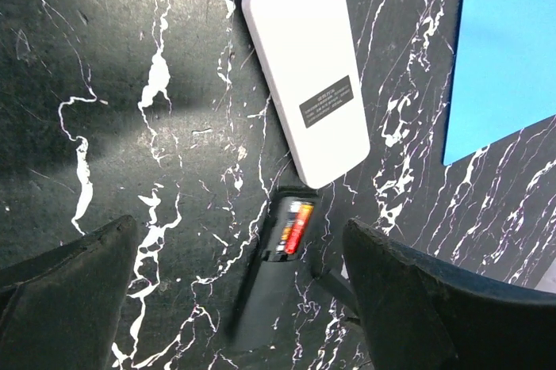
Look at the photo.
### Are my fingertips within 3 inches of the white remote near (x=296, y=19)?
nope

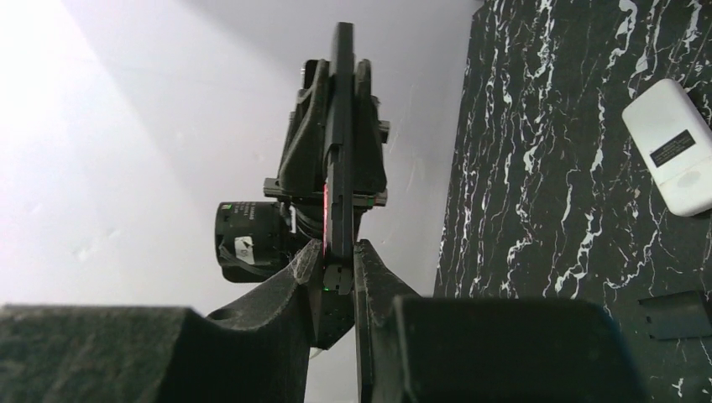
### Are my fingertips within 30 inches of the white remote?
yep

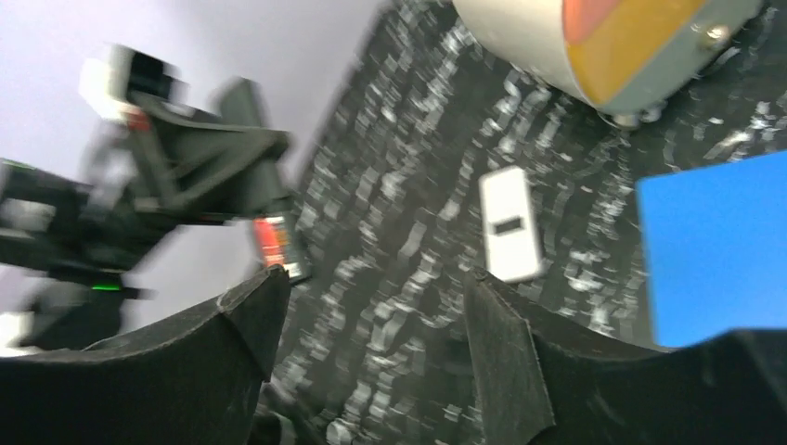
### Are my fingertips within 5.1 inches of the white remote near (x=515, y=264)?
nope

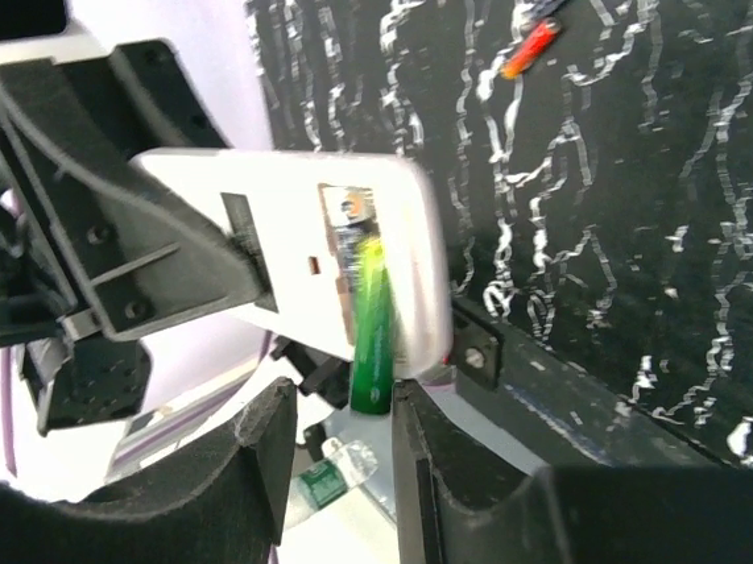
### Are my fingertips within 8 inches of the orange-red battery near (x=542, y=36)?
nope

